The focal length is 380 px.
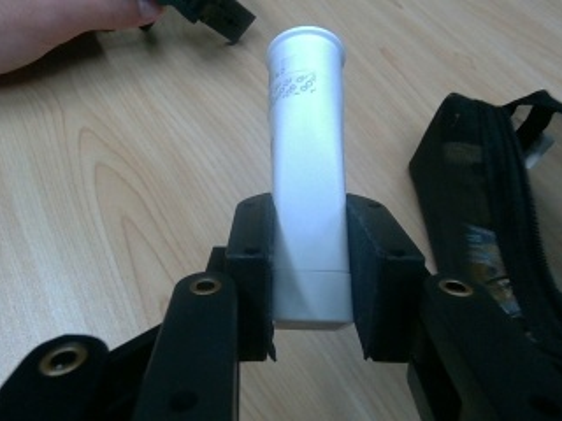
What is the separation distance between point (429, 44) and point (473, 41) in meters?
0.04

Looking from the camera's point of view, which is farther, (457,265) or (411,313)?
(457,265)

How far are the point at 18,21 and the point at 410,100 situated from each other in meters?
0.24

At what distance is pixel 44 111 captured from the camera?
0.23m

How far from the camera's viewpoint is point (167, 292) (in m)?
0.18

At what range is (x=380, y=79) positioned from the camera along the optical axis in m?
0.28

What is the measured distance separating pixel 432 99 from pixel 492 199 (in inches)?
6.08

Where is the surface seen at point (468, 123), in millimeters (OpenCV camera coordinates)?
(85, -40, 175)

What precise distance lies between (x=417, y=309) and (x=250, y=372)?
0.386 ft

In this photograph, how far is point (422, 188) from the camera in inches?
8.57

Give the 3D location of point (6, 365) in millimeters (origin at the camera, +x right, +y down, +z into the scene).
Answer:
(-117, 66, 158)

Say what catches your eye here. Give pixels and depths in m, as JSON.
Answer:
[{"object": "white squeeze tube", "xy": [302, 158], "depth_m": 0.103}]

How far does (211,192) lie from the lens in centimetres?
21.4

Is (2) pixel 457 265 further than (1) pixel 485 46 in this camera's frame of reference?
No

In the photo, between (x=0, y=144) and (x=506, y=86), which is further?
(x=506, y=86)

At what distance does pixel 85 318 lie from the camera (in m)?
0.17

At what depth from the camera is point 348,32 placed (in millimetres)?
304

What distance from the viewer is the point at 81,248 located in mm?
188
